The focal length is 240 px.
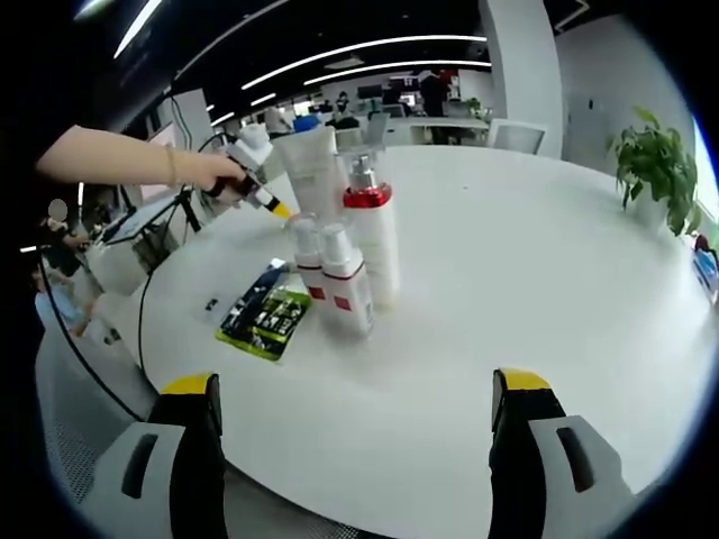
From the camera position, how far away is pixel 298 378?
20.8 cm

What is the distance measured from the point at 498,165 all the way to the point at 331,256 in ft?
2.419

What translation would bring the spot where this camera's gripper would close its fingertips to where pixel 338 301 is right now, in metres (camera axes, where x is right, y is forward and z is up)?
(-0.026, 0.078, 0.029)

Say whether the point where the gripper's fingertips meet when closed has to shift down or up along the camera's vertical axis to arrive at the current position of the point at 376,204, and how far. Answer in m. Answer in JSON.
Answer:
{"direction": "up", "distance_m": 0.109}

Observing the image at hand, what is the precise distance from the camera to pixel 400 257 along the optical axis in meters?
0.328

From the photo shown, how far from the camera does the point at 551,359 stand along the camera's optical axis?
16.1 cm

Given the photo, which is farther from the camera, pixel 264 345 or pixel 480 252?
pixel 480 252

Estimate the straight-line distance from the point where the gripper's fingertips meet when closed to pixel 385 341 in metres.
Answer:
0.102

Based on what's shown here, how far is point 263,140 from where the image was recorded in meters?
0.361

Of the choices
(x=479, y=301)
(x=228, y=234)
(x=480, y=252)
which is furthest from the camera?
(x=228, y=234)

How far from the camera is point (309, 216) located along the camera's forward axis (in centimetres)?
19.4

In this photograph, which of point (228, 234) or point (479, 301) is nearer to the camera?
point (479, 301)

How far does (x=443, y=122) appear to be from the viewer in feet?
6.900

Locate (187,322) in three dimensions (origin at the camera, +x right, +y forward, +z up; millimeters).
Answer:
(-262, 297, -81)

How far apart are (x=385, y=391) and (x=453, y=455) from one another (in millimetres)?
82

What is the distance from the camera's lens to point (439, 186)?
20.22 inches

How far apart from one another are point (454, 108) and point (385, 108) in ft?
3.937

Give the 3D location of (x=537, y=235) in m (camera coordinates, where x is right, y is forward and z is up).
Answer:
(0.305, 0.312, 0.060)

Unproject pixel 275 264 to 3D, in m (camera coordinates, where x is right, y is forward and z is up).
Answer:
(-0.127, 0.366, 0.011)

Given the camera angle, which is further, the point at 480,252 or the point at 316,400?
the point at 480,252

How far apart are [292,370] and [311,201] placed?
0.167 meters

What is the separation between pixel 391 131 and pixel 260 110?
4083 mm

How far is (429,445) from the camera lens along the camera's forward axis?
0.140 metres

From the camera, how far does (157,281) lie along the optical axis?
43.0cm

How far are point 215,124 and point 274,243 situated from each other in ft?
18.908

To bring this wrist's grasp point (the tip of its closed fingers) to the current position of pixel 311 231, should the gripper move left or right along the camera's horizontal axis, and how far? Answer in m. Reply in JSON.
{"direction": "left", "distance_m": 0.046}

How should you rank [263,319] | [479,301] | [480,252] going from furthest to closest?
[480,252]
[263,319]
[479,301]
